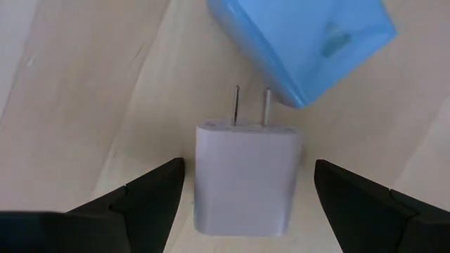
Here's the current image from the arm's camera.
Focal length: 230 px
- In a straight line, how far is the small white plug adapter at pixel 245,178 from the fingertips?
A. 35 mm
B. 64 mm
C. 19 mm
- C
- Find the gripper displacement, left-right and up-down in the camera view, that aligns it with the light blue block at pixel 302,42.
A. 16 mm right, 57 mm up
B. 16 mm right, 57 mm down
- A
